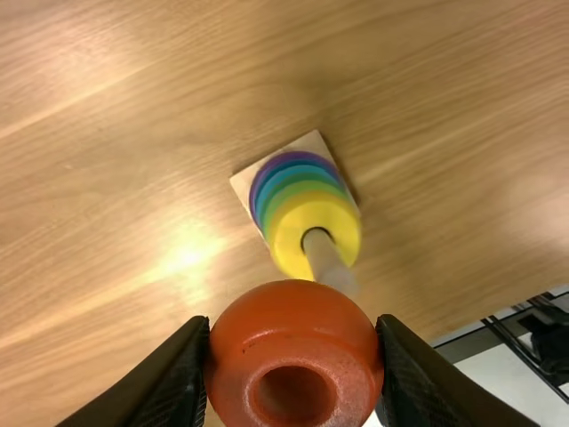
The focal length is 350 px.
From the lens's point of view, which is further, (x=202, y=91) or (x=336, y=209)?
(x=202, y=91)

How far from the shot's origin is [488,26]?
290 millimetres

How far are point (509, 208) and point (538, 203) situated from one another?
1.11 inches

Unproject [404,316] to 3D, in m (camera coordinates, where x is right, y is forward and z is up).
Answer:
(0.116, 0.344, -0.104)

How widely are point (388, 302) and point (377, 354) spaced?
0.29m

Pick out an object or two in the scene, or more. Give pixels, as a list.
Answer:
- yellow ring (290, 234)
- purple ring (275, 160)

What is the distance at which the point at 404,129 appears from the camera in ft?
1.00

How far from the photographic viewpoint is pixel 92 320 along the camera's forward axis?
32.6 cm

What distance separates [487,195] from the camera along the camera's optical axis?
1.058 ft

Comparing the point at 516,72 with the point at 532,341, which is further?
the point at 532,341

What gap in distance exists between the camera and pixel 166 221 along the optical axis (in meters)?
0.31

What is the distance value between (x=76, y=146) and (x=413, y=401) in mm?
321

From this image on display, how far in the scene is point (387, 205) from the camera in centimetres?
31.9

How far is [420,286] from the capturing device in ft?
1.11

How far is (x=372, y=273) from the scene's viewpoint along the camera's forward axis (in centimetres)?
33.2

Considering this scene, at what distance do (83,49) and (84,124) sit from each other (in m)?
0.06

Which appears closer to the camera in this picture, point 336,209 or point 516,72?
point 336,209

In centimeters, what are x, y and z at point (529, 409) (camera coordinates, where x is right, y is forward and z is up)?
(26.2, 37.3, -21.4)
